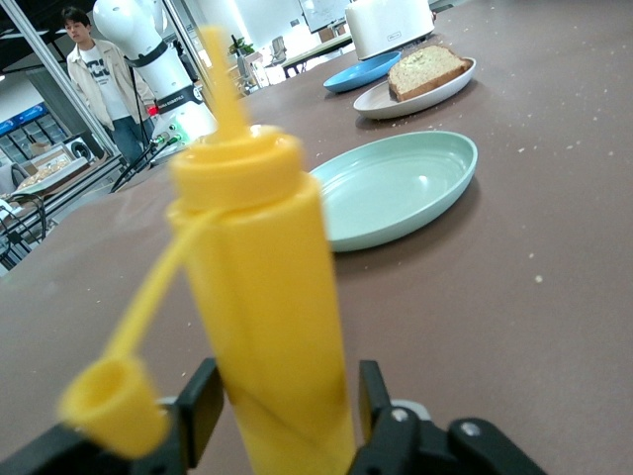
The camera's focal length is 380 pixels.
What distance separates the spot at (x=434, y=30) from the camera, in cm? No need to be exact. 118 centimeters.
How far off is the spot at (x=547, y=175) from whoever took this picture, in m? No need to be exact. 0.30 meters.
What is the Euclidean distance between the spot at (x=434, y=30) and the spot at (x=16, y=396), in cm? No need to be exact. 132 centimeters.
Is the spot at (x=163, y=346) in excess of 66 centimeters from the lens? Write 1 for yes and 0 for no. 0
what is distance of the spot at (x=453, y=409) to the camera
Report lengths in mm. 178 millimeters.
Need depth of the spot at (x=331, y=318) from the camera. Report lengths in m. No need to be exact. 0.12 meters.
